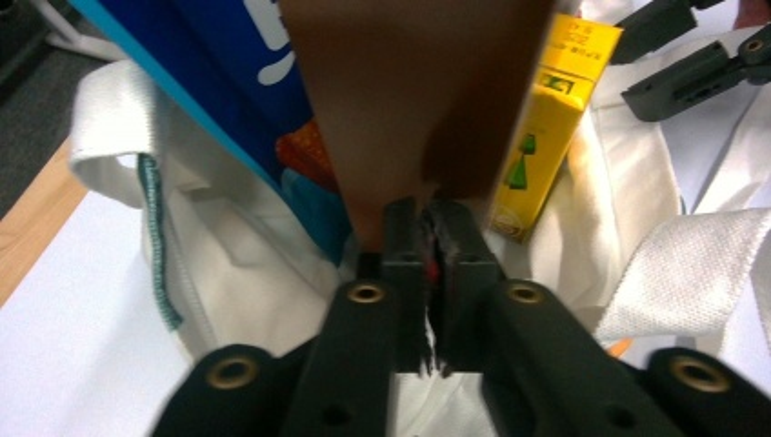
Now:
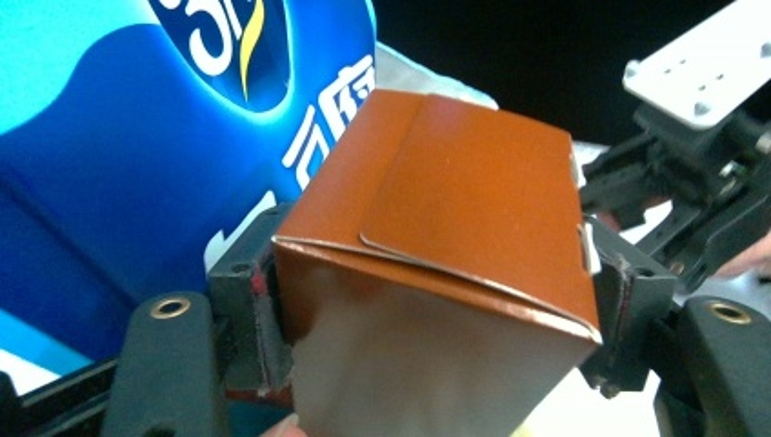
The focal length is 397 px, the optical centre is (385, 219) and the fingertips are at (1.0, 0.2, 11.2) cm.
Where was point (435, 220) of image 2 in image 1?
out of view
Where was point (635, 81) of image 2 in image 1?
out of view
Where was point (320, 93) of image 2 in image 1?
out of view
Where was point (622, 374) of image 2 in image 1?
[664, 24]
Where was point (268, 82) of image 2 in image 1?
out of view
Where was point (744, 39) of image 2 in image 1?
out of view
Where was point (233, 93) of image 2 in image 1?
out of view
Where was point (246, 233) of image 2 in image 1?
out of view
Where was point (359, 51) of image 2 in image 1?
out of view
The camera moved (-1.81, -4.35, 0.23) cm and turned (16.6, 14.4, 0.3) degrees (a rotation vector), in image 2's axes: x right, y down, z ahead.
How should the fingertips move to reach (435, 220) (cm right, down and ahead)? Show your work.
Same point in image 1: out of view, so can't triangulate
Estimated depth ≈ 7.4 cm
Right of the camera = (x − centre x) × depth ÷ focal length = (435 − 385) × 7.4 ÷ 397 = 0.9 cm
Down from the camera = (y − centre y) × depth ÷ focal length = (220 − 219) × 7.4 ÷ 397 = 0.0 cm
From the fingertips = (right, down, depth) − fingertips = (0.9, 0.0, 7.4) − (1.0, 0.2, 11.2) = (-0.1, -0.2, -3.8) cm
Between the fingers? maybe
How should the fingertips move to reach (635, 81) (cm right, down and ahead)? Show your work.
Same point in image 1: out of view, so can't triangulate
Estimated depth ≈ 19.1 cm
Right of the camera ≈ 12.2 cm
Down from the camera ≈ -6.7 cm
From the fingertips = (right, down, depth) − fingertips = (12.2, -6.7, 19.1) − (1.0, 0.2, 11.2) = (11.2, -6.9, 7.9) cm
Between the fingers? no
